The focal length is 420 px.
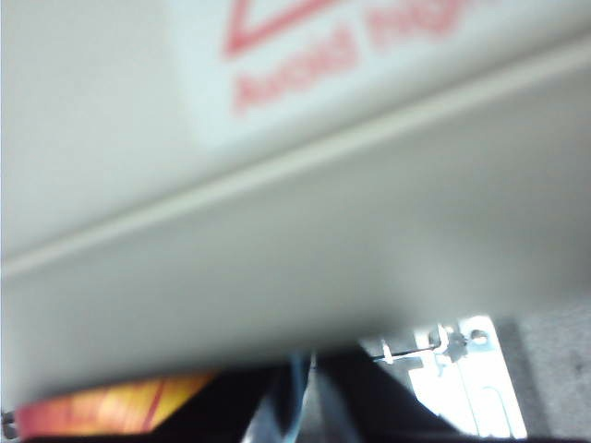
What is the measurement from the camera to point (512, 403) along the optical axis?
171 mm

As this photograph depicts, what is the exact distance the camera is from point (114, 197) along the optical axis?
8.2 centimetres

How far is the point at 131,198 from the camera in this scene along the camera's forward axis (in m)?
0.081

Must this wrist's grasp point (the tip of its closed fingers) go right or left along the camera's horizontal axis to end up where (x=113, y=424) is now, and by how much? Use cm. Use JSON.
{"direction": "left", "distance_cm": 3.9}

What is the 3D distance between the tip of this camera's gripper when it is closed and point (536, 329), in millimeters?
138

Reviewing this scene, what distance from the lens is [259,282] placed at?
2.96 inches

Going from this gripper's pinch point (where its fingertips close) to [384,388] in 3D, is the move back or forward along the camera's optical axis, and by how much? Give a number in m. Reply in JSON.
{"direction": "back", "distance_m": 0.045}

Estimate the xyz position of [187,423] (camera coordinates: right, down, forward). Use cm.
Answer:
(-1.9, 3.3, 6.9)

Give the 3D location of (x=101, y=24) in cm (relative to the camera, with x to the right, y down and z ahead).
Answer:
(-3.9, -3.8, 8.2)

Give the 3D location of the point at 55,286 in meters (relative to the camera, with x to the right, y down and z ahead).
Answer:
(-0.050, 0.013, 0.085)

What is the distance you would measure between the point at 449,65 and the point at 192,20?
4.6 centimetres

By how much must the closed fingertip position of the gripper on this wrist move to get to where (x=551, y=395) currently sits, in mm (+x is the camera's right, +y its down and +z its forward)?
(118, 55, 77)

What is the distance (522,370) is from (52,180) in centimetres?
21.4

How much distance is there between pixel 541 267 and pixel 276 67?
0.182 ft

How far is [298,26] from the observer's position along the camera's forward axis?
70 mm

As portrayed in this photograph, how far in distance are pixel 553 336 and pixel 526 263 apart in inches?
6.31

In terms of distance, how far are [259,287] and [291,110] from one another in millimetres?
32

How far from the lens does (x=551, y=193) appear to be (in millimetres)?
66

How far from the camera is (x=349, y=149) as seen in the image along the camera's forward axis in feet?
0.223

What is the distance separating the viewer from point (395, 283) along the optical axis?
0.074m

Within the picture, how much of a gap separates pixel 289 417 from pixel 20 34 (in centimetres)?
10.4

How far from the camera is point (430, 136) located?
6.4 centimetres
